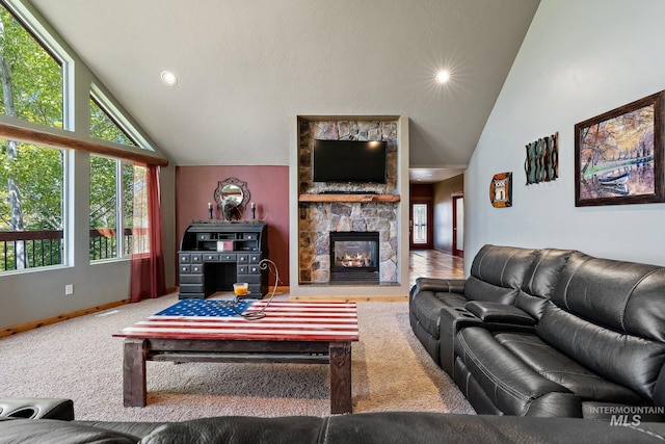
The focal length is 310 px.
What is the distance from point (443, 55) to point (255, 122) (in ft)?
8.94

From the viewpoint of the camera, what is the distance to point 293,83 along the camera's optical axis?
13.8 ft

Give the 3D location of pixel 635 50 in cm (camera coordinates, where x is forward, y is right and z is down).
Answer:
(218, 212, -120)

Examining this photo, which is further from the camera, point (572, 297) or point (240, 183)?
point (240, 183)

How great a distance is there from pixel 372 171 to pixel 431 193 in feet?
26.7

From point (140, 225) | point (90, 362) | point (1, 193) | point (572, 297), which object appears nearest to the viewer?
point (572, 297)

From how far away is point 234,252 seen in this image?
4.76 meters

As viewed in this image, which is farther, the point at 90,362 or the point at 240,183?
the point at 240,183

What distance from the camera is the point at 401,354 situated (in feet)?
9.27

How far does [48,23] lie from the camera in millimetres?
3697

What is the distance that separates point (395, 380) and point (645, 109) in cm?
256

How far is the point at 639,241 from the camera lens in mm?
2178

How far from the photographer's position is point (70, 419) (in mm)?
1112

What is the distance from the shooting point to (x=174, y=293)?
5109 millimetres

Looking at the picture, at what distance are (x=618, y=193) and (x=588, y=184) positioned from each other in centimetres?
31

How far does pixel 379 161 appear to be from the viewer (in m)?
4.81

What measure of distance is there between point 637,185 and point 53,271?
5735mm

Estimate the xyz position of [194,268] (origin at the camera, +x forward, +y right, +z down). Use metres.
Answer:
(4.75, -2.10, 0.71)

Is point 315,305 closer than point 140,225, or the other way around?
point 315,305

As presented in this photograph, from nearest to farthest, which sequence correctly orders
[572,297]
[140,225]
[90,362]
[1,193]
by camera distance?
[572,297]
[90,362]
[1,193]
[140,225]

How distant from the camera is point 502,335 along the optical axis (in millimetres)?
2098

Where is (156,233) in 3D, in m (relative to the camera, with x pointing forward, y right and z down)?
(4.94, -2.79, 0.18)

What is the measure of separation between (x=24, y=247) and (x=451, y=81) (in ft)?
18.4
